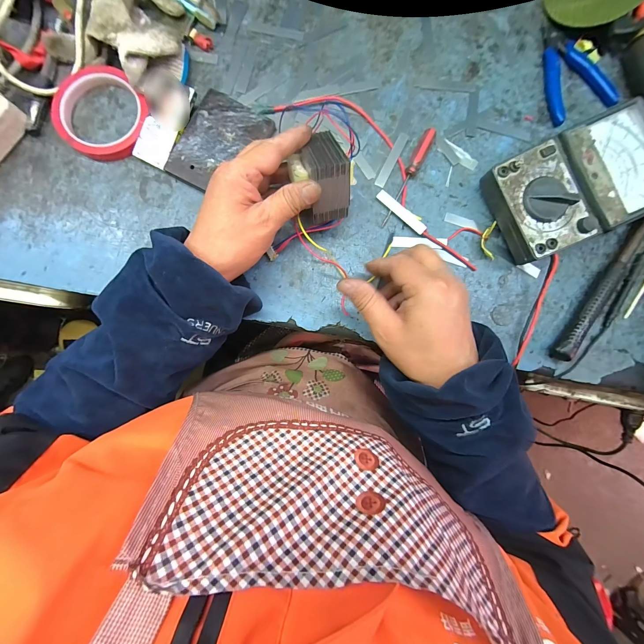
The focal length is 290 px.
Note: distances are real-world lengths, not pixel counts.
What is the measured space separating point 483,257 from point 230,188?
0.281 meters

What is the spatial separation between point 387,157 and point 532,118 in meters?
0.180

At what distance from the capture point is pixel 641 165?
0.986 feet

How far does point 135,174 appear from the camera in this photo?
323 millimetres

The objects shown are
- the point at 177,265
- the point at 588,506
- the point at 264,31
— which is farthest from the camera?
the point at 588,506

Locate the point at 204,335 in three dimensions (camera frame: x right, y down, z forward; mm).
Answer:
(-105, 12, 260)

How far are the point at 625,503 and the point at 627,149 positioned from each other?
1.451 m

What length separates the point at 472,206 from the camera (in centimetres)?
33.8

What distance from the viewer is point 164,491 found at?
0.161 metres

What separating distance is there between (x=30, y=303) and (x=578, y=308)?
2.076 feet

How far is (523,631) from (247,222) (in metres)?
0.325

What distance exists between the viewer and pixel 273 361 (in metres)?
0.375

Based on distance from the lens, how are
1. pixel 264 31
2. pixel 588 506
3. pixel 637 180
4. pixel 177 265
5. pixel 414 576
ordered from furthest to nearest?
pixel 588 506
pixel 264 31
pixel 637 180
pixel 177 265
pixel 414 576

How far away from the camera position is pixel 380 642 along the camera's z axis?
0.448 ft

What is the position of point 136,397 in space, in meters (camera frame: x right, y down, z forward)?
(-0.163, 0.066, 0.257)

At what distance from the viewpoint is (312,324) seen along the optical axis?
32.1 centimetres

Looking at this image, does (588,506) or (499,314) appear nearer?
(499,314)

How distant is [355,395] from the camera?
13.25 inches

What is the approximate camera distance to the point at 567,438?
114.8cm

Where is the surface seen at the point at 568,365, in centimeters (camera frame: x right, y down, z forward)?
(28.0, 5.0, 33.0)

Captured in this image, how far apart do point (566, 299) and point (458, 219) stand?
15.7cm

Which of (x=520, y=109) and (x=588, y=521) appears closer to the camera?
(x=520, y=109)

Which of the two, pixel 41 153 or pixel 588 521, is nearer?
pixel 41 153
